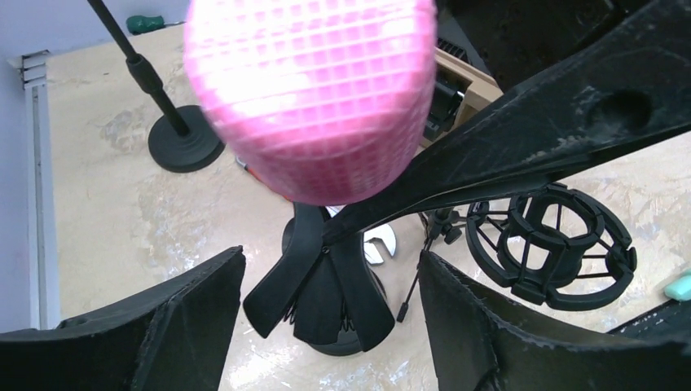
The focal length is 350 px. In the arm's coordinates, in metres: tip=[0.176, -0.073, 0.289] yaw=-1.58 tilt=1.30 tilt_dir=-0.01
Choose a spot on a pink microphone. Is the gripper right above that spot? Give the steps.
Pink microphone: at (313, 69)
Spot straight below the gripper: (332, 255)
Offset right in the image: about 0.004 m
Offset up in the image: about -0.007 m (measured in the arm's xy plane; from this camera angle, the point appears above the landing spot)
Image right, in the arm's axes = (cos(yaw), sin(yaw)) = (cos(-1.58), sin(-1.58)) = (-0.009, -1.000)
Image up, in the arm's axes = (-sin(yaw), cos(yaw)) = (1.000, -0.009)
Move = offset right * image right + offset up * image up = 0.004 * (-0.009, -1.000) + (-0.007) * (1.000, -0.009) = (-0.007, -0.004) m
Target = tip + move = (0.176, -0.073) + (-0.007, -0.004) = (0.169, -0.077) m
Distance to move = sqrt((-0.007)^2 + (-0.004)^2) = 0.008 m
Lined up (within 0.02 m)? 0.008 < 0.02, so yes
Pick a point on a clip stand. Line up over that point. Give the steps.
Clip stand: at (186, 146)
Spot straight below the gripper: (332, 255)
Offset right in the image: about -0.223 m
Offset up in the image: about 0.238 m
Image right, in the arm's axes = (cos(yaw), sin(yaw)) = (cos(-1.58), sin(-1.58)) = (-0.009, -1.000)
Image up, in the arm's axes = (-sin(yaw), cos(yaw)) = (1.000, -0.009)
Move = offset right * image right + offset up * image up = -0.223 * (-0.009, -1.000) + 0.238 * (1.000, -0.009) = (0.240, 0.221) m
Target = tip + move = (0.176, -0.073) + (0.240, 0.221) = (0.416, 0.148) m
Distance to move = sqrt(0.240^2 + 0.221^2) = 0.326 m
Already lined up (within 0.02 m)? 0.326 >= 0.02, so no
